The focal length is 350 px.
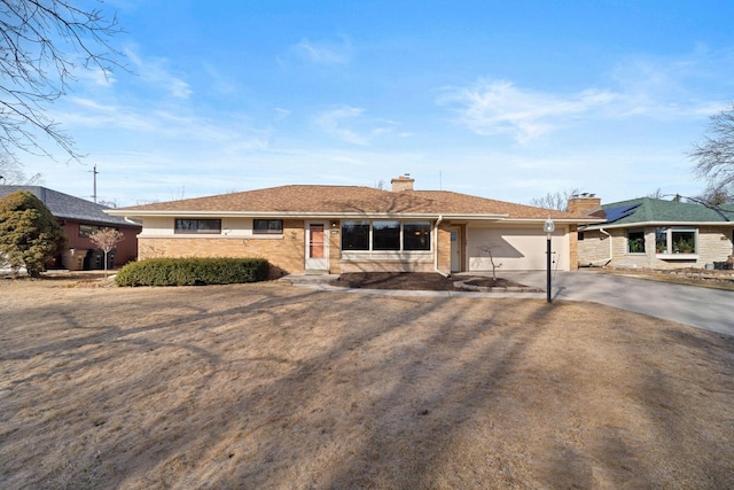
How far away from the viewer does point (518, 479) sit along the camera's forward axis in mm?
2369

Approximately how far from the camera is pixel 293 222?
1425 cm

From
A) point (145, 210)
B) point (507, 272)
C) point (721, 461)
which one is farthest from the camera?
point (507, 272)

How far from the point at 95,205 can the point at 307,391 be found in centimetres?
2655

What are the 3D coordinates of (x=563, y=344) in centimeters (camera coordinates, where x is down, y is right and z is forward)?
(152, 299, 536)

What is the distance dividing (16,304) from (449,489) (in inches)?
420

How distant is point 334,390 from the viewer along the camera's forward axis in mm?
3820

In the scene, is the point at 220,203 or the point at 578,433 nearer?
the point at 578,433

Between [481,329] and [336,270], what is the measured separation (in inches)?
347

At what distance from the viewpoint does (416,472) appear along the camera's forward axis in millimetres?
2455

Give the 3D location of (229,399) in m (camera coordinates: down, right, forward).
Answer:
(1.60, -1.41, 3.63)

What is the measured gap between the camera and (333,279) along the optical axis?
12.9 meters

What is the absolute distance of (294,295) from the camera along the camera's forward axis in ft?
31.7

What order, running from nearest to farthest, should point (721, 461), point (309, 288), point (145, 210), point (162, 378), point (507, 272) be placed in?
point (721, 461) < point (162, 378) < point (309, 288) < point (145, 210) < point (507, 272)

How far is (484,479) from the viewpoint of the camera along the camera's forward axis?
2381mm

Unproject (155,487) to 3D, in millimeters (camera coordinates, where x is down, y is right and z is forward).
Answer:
(1628, -1423, 2371)

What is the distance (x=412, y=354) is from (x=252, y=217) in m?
10.7

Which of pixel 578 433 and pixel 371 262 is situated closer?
pixel 578 433

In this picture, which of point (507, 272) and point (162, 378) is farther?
point (507, 272)

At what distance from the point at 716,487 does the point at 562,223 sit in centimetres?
1598

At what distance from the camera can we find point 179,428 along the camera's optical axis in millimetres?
3117

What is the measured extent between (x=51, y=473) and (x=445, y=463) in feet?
9.37

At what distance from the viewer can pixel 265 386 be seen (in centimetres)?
396
